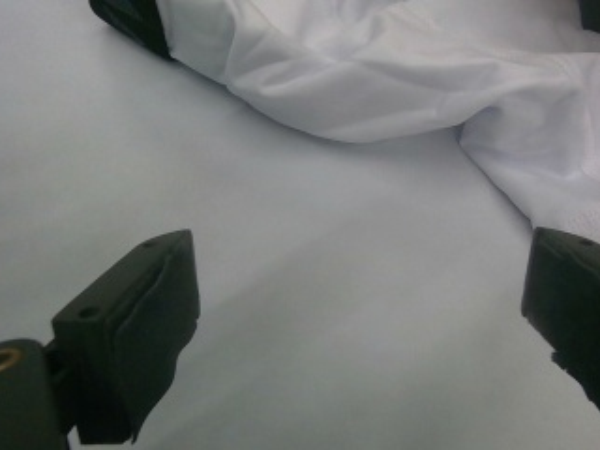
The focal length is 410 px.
**camera to pixel (572,426) distance pls**
131 mm

**If you measured straight from pixel (160,51) to pixel (539,122) with a ruler, what would you get?**
149 mm

**Can you tell me whether pixel (539,122) or pixel (154,312) is closer to the camera?**
Pixel (154,312)

**Tell me how far into the scene pixel (409,405) sits, measured from the camera.**
128 mm

**Depth to pixel (154,270), please.**
79 mm

